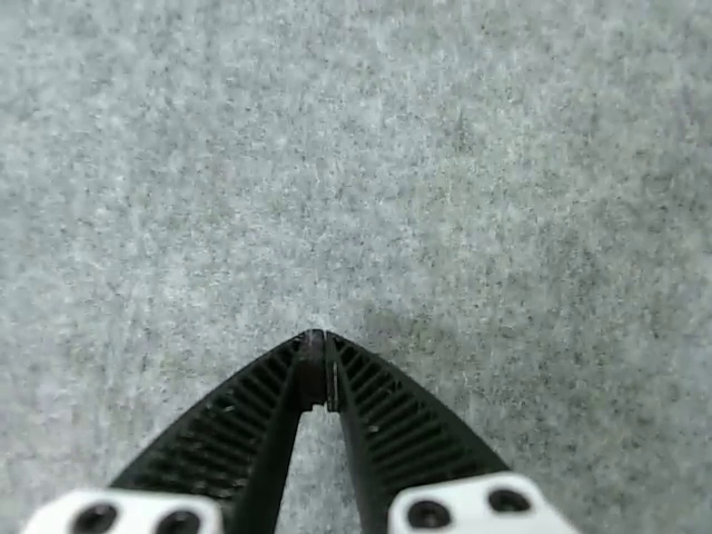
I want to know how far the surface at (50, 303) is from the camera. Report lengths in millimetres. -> 149 mm, roughly.
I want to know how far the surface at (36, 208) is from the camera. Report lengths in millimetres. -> 154 mm, roughly.
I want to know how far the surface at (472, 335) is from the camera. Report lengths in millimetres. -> 134 mm, roughly.
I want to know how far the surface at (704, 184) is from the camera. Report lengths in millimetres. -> 135 mm, roughly.
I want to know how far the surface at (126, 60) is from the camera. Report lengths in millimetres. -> 158 mm, roughly.
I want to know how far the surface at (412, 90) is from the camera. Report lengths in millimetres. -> 147 mm, roughly.
